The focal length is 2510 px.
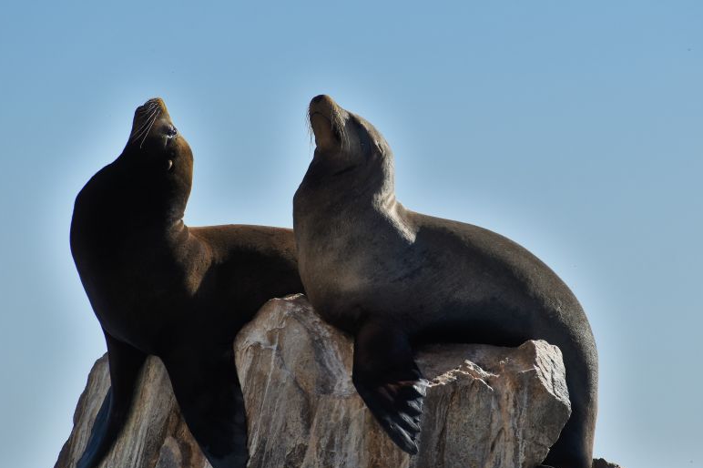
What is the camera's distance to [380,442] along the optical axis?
15.3m

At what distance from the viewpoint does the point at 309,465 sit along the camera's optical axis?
15.5 metres

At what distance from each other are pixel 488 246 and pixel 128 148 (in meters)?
2.60

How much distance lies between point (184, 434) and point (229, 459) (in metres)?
1.22

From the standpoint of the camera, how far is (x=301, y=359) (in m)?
16.5

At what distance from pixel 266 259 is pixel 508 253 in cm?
188

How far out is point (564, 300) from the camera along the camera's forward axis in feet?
58.4

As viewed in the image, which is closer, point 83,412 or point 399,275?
point 399,275

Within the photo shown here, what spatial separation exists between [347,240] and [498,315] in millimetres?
1184

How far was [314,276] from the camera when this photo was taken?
16.9 m

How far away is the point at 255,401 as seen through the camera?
16.7 metres

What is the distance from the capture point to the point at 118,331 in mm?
17564

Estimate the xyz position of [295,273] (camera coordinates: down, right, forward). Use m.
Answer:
(0.29, -0.41, 18.53)

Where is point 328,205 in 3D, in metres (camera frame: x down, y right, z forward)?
(-0.19, -0.16, 17.06)

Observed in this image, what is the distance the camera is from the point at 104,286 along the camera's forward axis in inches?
676

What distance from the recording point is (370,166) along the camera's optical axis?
17346mm

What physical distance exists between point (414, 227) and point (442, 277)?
23.4 inches

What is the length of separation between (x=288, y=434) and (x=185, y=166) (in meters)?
2.54

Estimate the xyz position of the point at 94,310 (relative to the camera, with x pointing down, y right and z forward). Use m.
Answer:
(0.54, -1.82, 17.75)

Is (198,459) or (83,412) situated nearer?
(198,459)
